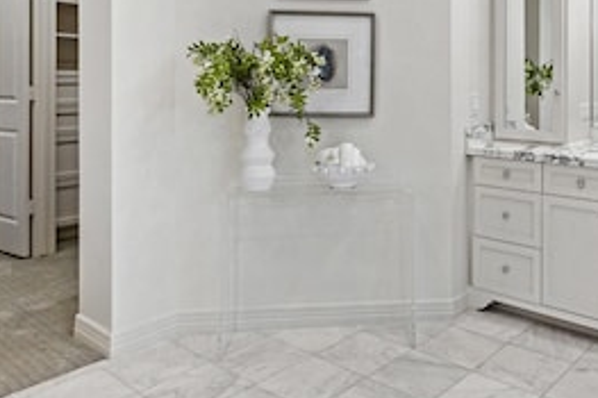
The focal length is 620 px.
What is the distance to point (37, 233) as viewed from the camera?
15.2 ft

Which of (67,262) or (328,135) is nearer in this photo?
(328,135)

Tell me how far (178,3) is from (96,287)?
1.35 metres

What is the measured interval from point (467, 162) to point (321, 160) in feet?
2.66

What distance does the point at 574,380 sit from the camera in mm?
2459

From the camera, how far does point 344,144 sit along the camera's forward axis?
9.54 ft

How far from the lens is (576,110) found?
2.97m

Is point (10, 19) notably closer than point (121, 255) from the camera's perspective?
No

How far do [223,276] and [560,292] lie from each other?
1603 millimetres

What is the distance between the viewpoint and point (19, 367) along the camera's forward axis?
9.88ft

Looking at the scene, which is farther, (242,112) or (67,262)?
(67,262)

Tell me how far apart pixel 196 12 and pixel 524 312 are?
2.19 m

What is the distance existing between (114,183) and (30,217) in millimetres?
1942

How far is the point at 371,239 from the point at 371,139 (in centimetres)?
51

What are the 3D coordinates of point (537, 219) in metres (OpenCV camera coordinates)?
(1.17, 0.10, 2.87)

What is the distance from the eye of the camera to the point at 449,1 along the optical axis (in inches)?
112

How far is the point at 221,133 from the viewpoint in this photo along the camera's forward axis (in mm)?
3046

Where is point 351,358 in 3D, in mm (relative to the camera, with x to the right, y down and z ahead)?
(255, 679, 2821)

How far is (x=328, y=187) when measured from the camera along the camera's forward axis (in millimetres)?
2878

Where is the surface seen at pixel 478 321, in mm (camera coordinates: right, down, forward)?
(917, 607, 3088)

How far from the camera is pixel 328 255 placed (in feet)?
10.4
